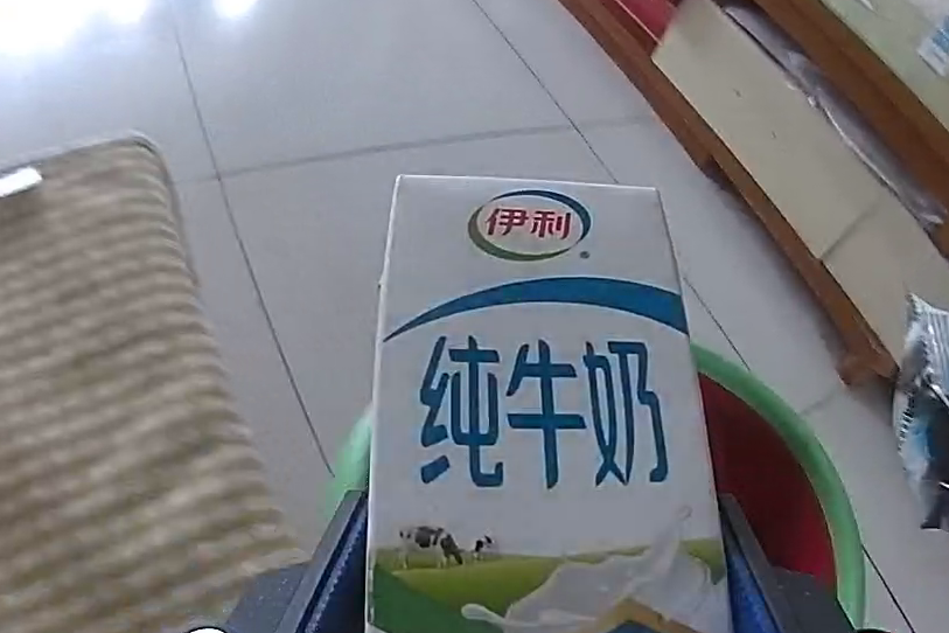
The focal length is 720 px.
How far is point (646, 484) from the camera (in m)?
0.104
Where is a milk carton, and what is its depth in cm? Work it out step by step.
Location: (542, 482)
Endpoints: (368, 513), (718, 509)
Span in pixels = sqrt((718 - 368)**2 + (513 - 509)**2) = 350 px
Actual span ~ 5.1 cm
Depth = focal length * actual span / span in pixels = 720 * 5.1 / 350 = 10.5 cm
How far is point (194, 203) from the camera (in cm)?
83.2
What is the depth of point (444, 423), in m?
0.103
